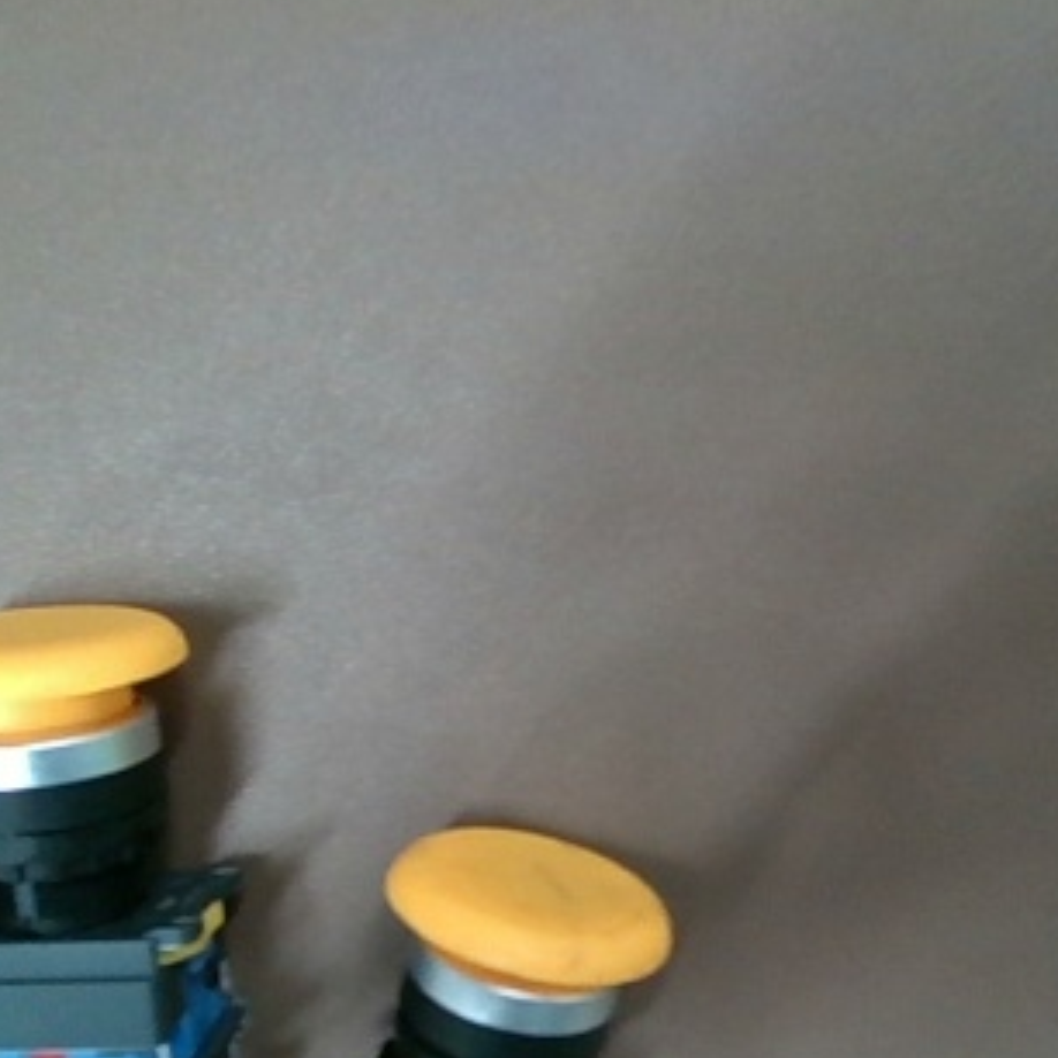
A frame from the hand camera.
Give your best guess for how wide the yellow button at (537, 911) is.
0.038 metres
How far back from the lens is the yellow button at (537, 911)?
0.173 metres
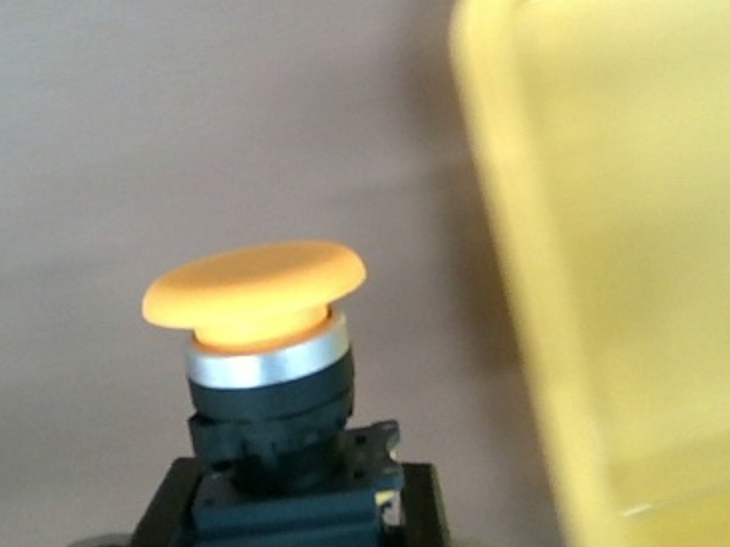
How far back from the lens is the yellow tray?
0.283 metres
